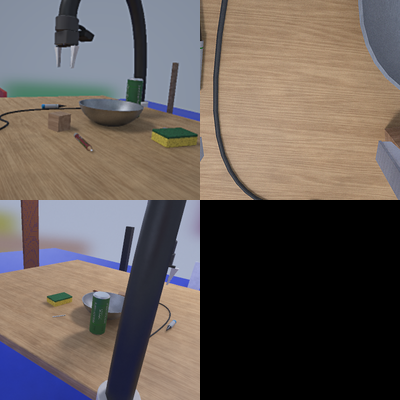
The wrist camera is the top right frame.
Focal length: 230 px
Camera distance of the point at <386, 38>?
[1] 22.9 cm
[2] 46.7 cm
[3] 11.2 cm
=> [1]
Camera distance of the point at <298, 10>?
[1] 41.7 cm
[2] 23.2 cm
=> [2]
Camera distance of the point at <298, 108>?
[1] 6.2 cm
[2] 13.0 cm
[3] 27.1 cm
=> [3]
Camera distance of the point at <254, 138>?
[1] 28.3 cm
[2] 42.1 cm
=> [1]
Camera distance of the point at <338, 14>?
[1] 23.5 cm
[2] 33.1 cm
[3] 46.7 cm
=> [1]
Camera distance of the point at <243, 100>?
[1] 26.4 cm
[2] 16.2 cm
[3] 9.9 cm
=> [1]
